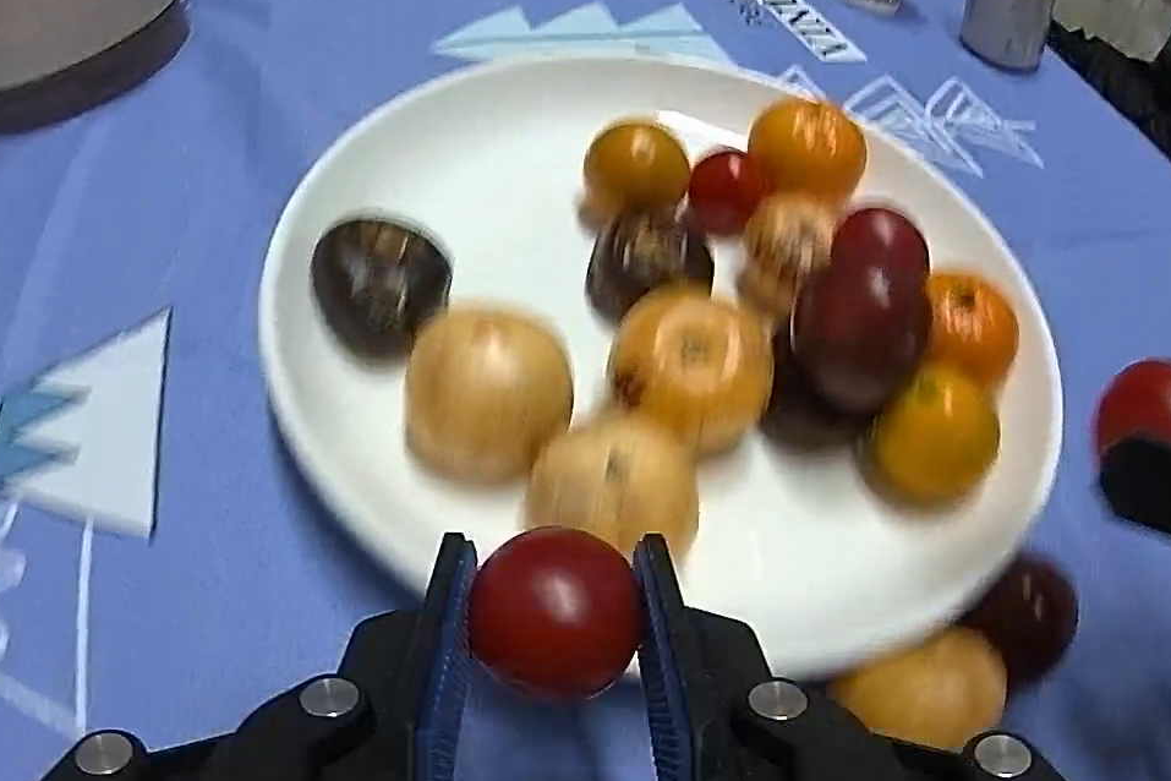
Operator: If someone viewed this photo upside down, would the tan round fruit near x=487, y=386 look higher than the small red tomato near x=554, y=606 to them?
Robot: no
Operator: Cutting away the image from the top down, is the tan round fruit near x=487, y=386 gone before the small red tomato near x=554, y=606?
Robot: yes
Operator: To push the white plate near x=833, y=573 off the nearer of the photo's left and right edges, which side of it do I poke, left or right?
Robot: left
